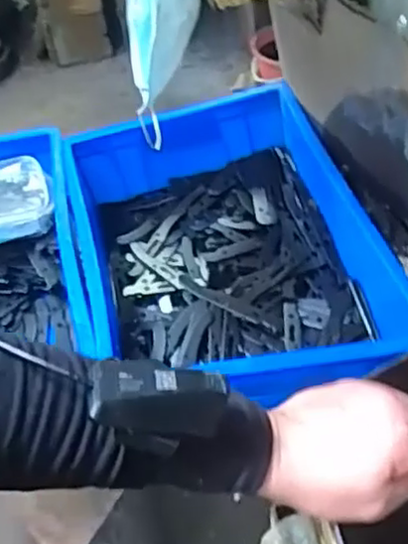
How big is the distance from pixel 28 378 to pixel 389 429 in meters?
0.205

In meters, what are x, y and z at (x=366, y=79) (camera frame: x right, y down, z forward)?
(0.163, -0.192, 0.666)

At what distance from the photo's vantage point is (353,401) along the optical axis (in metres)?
0.428

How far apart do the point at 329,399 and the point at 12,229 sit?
508mm

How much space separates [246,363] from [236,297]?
0.159m

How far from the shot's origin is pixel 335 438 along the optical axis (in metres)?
0.410

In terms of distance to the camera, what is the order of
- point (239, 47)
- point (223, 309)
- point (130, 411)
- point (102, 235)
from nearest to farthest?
point (130, 411), point (223, 309), point (102, 235), point (239, 47)

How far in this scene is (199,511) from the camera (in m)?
1.266

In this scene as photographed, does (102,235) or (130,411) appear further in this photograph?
(102,235)

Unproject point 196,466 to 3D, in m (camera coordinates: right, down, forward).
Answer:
(-0.005, 0.109, 0.402)

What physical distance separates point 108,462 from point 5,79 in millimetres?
2064

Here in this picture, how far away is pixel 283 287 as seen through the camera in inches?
29.44

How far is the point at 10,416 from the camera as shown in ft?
1.181

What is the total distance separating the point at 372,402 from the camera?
422 millimetres

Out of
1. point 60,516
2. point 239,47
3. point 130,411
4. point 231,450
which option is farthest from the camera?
point 239,47

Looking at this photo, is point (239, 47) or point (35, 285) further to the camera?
point (239, 47)

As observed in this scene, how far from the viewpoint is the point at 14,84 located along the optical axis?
7.137 ft

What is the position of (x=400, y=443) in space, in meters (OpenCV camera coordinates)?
(0.111, 0.096, 0.398)

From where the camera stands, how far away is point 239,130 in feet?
2.867

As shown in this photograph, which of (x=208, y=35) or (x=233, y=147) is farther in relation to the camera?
(x=208, y=35)

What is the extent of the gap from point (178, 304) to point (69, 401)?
1.259 feet

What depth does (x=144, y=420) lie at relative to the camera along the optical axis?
14.12 inches
